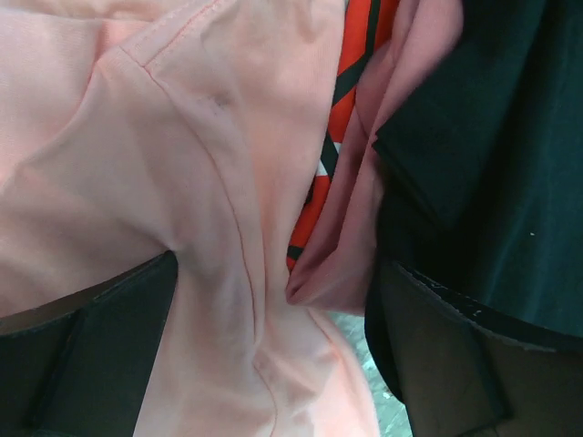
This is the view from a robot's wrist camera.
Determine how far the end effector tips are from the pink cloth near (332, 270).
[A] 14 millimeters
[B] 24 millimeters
B
